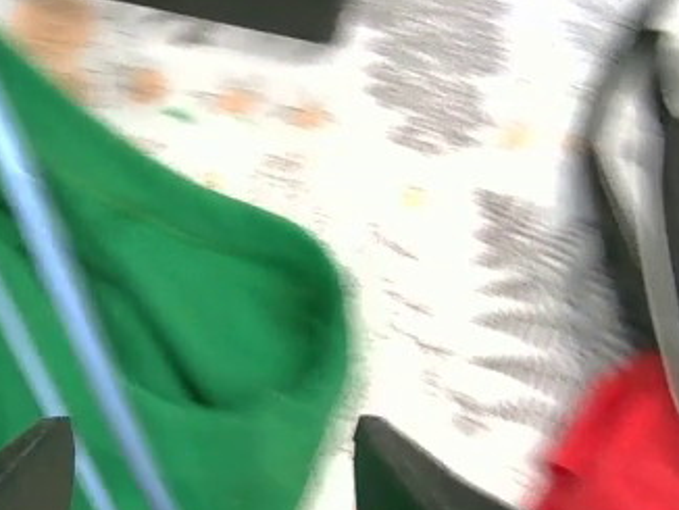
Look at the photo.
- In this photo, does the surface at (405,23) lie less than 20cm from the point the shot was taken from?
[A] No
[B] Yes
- [A] No
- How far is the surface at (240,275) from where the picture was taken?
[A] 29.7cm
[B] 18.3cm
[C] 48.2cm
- [A] 29.7cm
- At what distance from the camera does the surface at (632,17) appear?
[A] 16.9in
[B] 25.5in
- [A] 16.9in
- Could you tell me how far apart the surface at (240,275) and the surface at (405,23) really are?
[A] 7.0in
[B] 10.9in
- [A] 7.0in
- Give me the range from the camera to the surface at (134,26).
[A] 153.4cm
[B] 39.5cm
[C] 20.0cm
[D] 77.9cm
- [B] 39.5cm
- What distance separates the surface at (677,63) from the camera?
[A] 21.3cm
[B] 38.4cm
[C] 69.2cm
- [B] 38.4cm
